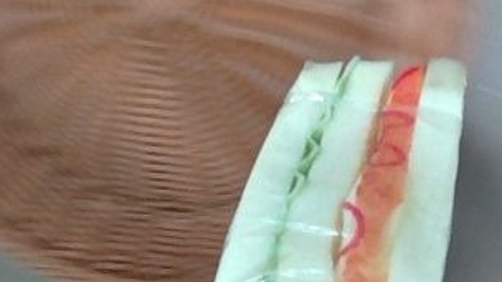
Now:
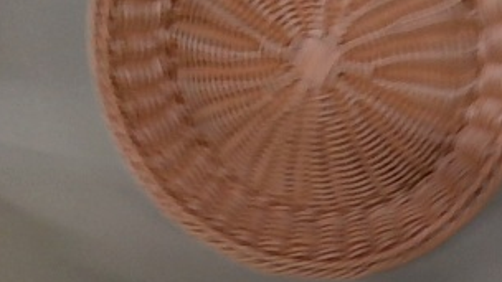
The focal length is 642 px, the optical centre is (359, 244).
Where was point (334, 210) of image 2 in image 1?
[118, 195]
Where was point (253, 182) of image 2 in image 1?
[25, 113]
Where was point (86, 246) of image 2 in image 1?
out of view
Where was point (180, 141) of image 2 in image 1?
out of view
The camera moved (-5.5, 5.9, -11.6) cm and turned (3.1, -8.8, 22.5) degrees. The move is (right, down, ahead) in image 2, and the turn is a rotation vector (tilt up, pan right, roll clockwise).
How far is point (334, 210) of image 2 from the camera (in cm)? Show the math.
Match in image 1: (118, 195)
Lens distortion: small
With the camera's turn undone = (118, 195) rotated by (-3.1, 8.8, -22.5) degrees = (229, 304)
Disparity in x = 229 − 334 = -105 px
Pixels from centre = 229 − 359 = -130 px
Depth = (focal length × move right − pixels from centre × move ahead) / disparity = (642 × (-5.5) − (-130) × (-11.6)) / (-105) = (-3531 − 1508) / (-105) = -5039 / (-105) = 48.0 cm
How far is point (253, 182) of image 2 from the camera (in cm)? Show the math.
Match in image 1: (25, 113)
Lens distortion: small
With the camera's turn undone = (25, 113) rotated by (-3.1, 8.8, -22.5) degrees = (125, 265)
Disparity in x = 125 − 253 = -128 px
Pixels from centre = 125 − 359 = -234 px
Depth = (focal length × move right − pixels from centre × move ahead) / disparity = (642 × (-5.5) − (-234) × (-11.6)) / (-128) = (-3531 − 2714.4) / (-128) = -6245.4 / (-128) = 48.8 cm
